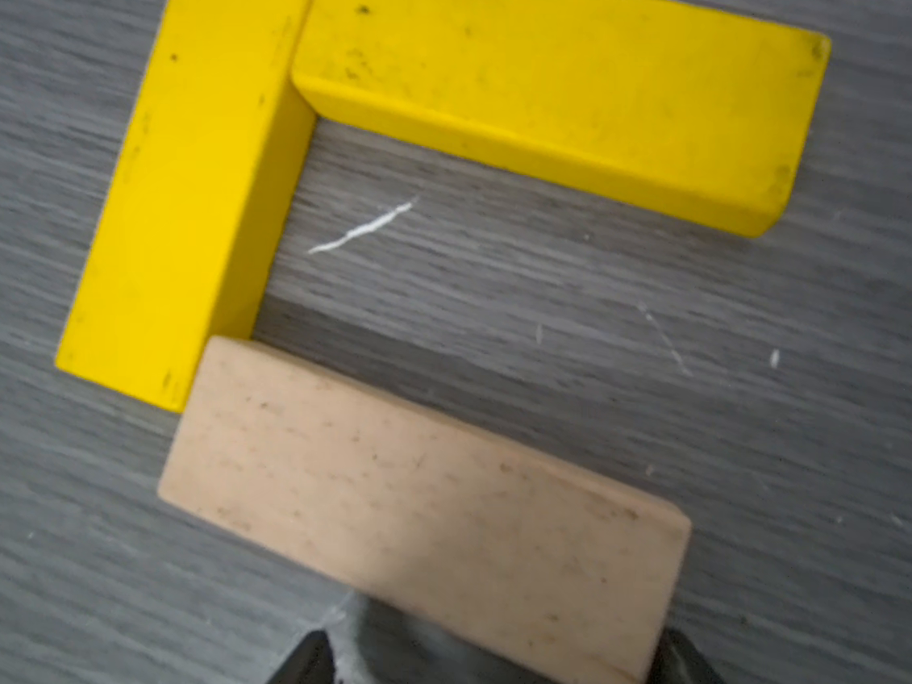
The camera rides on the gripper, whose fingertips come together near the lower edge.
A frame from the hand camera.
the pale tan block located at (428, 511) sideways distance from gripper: left by 0.5 inches
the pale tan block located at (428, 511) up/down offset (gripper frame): up by 1.0 inches
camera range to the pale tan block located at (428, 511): 3.5 inches
